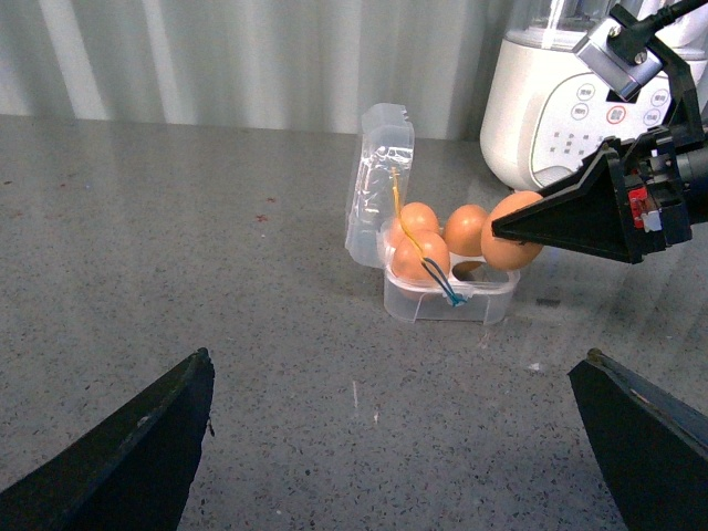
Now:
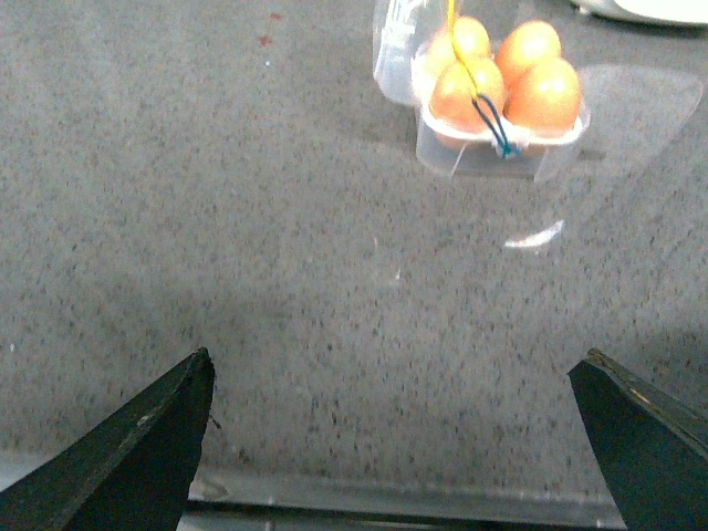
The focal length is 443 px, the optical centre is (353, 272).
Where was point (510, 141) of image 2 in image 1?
[456, 293]
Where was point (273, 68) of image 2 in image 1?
[267, 239]
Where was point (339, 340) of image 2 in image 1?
[316, 465]
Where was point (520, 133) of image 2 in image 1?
[464, 286]
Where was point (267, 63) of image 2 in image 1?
[262, 235]
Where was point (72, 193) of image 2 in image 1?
[91, 341]
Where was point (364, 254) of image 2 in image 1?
[339, 390]
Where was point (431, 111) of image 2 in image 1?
[393, 271]
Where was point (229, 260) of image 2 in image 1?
[222, 397]
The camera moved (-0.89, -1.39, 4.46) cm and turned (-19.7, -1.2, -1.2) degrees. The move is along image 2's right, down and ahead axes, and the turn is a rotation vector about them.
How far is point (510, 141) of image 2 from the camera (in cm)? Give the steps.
In image 1: (456, 293)
Lens distortion: small
Corrected for the turn = (456, 293) rotated by (19.7, 1.2, 1.2) degrees = (472, 139)
Shift in x = 472 - 510 = -38 px
Pixels from centre = 472 - 353 = 119 px
Depth = (focal length × move right - pixels from centre × move ahead) / shift = (443 × (-0.89) - 119 × 4.46) / (-38) = (-394.27 - 530.74) / (-38) = -925.01 / (-38) = 24.3 cm
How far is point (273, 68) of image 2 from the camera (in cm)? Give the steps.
In image 1: (267, 239)
Lens distortion: small
Corrected for the turn = (267, 239) rotated by (19.7, 1.2, 1.2) degrees = (272, 74)
Shift in y = 74 - 68 = 6 px, too small to triangulate
Estimated depth ≈ 34.3 cm
